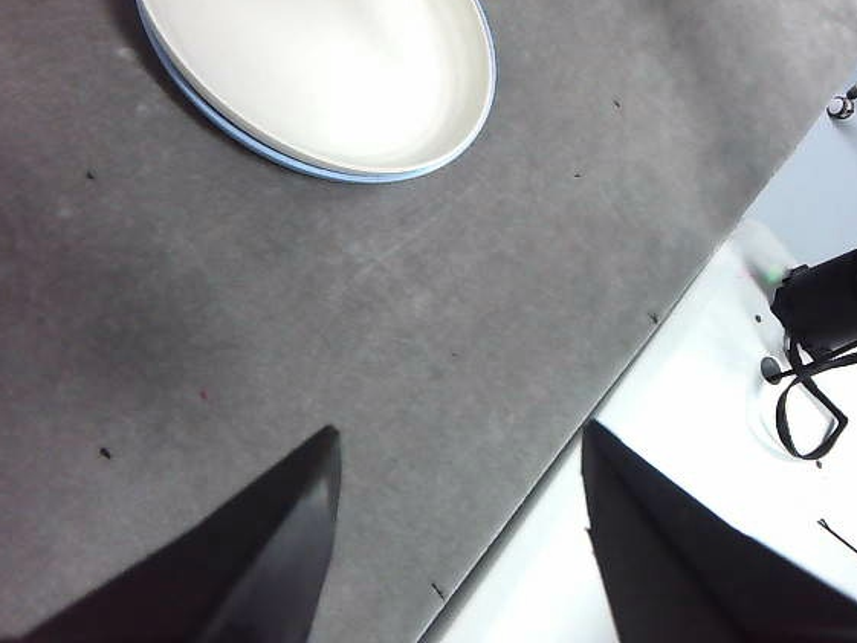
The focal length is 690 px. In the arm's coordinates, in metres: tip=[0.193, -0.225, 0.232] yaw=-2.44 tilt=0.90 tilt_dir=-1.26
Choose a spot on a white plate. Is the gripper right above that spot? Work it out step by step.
White plate: at (327, 28)
Going straight down, the gripper lands at: (253, 547)
Error right in the picture ≈ 0.003 m
Error up in the picture ≈ 0.275 m
Picture right, in the arm's axes = (cos(yaw), sin(yaw)) = (cos(-2.44), sin(-2.44)) = (-0.764, -0.645)
Picture up, in the arm's axes = (-sin(yaw), cos(yaw)) = (0.645, -0.764)
Move = error right * picture right + error up * picture up = 0.003 * (-0.764, -0.645) + 0.275 * (0.645, -0.764) = (0.175, -0.212) m
New position = tip + move = (0.193, -0.225) + (0.175, -0.212) = (0.368, -0.437) m
Length of the move = sqrt(0.175^2 + (-0.212)^2) = 0.275 m
Lined up (within 0.02 m)? 0.275 >= 0.02, so no
